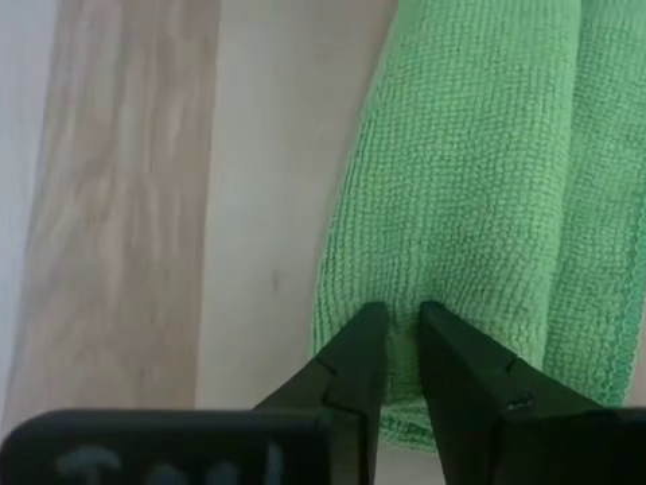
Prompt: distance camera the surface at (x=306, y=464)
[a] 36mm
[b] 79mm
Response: a

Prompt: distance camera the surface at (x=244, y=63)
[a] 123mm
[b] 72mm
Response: a

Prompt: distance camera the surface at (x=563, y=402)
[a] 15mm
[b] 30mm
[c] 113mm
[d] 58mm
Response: d

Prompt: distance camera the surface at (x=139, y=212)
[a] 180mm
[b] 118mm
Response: b

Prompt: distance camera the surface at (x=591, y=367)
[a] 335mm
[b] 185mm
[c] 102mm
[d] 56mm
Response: c

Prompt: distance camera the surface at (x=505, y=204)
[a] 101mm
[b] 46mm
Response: a

